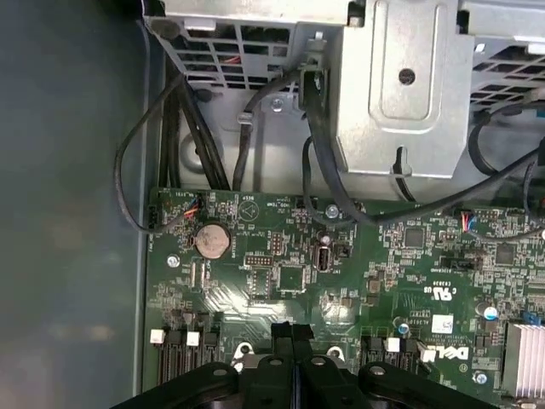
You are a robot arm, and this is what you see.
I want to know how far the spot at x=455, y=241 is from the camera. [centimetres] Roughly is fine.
21 centimetres
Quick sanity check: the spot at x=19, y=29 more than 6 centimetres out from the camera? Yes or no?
yes
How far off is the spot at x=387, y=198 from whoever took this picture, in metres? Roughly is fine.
0.22 metres
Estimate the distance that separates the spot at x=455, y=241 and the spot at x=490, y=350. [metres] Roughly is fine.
0.07 metres
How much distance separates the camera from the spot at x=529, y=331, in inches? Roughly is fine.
8 inches
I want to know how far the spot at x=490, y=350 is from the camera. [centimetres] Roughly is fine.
21 centimetres
